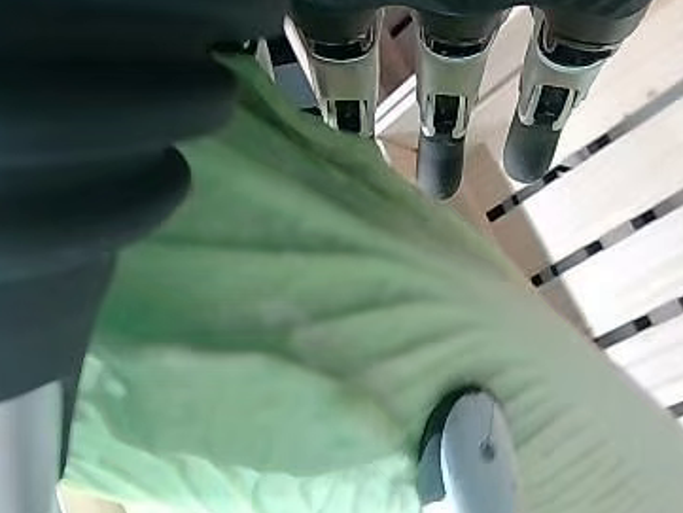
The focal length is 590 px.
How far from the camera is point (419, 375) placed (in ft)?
0.381

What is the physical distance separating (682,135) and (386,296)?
0.497 metres

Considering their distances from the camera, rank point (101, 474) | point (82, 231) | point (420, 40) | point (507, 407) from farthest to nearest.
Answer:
point (420, 40) → point (507, 407) → point (101, 474) → point (82, 231)

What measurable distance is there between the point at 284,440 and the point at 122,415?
27mm

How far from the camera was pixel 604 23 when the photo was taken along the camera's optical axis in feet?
0.388

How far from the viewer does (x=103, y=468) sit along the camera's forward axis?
0.319ft

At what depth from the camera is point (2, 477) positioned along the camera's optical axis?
61mm

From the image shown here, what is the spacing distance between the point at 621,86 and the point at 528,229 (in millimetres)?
146

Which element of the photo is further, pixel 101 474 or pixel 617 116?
pixel 617 116

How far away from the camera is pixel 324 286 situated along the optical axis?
10.4 cm

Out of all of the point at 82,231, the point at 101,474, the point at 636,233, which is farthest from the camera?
the point at 636,233

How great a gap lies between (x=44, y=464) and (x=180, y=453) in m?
0.037

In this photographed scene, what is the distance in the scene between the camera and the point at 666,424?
0.528 feet

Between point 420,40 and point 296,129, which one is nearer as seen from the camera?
point 296,129

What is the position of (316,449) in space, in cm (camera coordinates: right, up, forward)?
(-0.5, -3.6, 10.9)

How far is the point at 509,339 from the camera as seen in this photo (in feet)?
0.417

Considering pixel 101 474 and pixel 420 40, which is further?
pixel 420 40

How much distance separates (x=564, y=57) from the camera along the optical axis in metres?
0.139

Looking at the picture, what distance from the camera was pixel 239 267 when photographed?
0.098 metres

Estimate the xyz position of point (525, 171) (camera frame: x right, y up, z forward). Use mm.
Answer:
(56, 26, 186)

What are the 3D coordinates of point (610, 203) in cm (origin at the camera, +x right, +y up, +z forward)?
(24.2, 4.8, 53.4)

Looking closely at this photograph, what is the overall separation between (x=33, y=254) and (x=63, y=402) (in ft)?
0.073

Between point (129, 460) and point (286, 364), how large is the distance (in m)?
0.030
